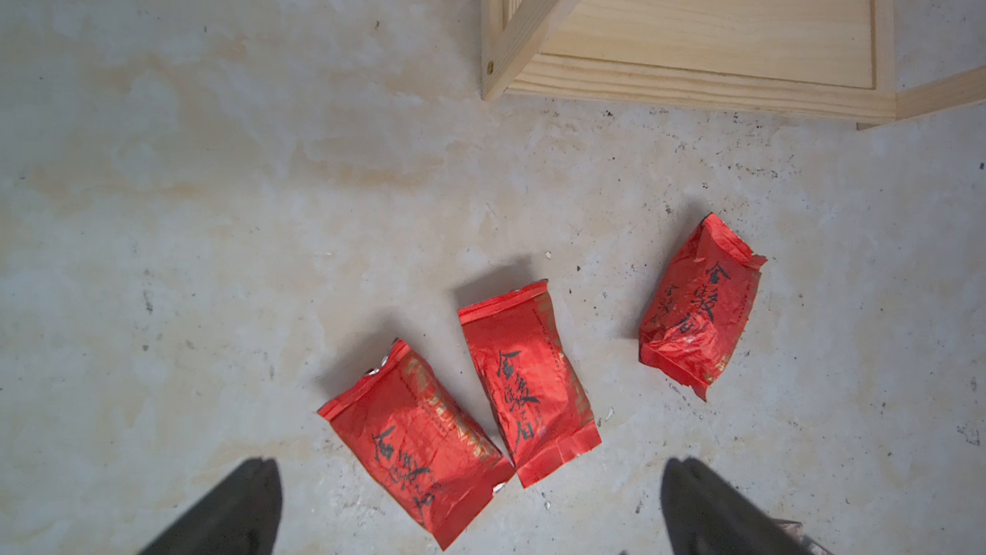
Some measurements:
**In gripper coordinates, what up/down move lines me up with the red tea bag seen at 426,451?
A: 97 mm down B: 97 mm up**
A: 97 mm down

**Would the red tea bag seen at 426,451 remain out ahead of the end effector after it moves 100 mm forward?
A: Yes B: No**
B: No

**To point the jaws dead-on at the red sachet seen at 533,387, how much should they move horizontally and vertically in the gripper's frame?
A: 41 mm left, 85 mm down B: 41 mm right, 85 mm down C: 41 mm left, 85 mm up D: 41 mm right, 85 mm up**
B: 41 mm right, 85 mm down

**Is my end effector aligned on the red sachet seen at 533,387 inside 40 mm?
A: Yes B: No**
B: No

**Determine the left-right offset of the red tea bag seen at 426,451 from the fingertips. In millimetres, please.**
17 mm left

